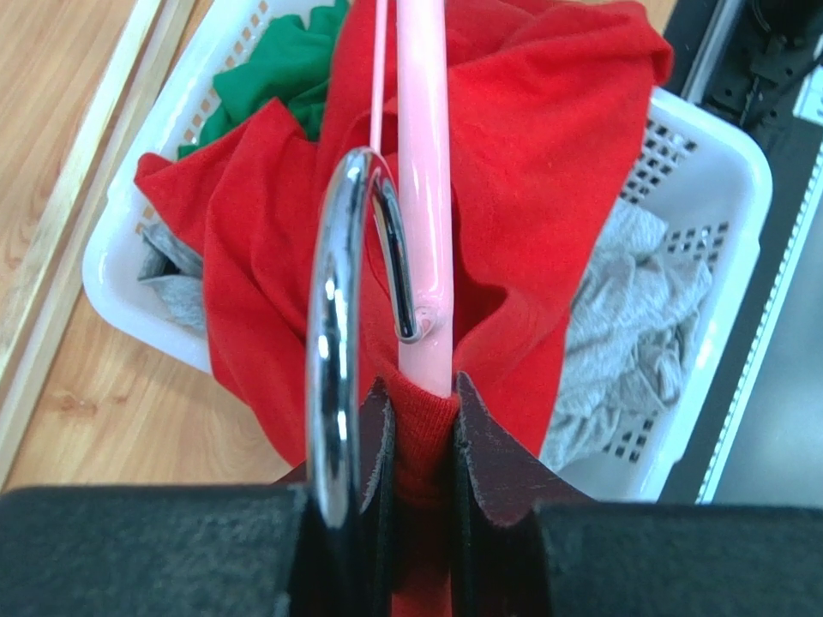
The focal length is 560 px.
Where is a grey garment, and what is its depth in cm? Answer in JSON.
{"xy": [645, 285], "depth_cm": 31.3}
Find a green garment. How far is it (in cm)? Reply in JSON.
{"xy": [283, 74], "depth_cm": 30.9}
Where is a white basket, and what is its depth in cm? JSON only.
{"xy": [699, 178], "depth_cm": 36.7}
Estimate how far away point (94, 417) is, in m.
0.390
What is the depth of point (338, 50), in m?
0.297
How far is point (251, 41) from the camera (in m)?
0.338
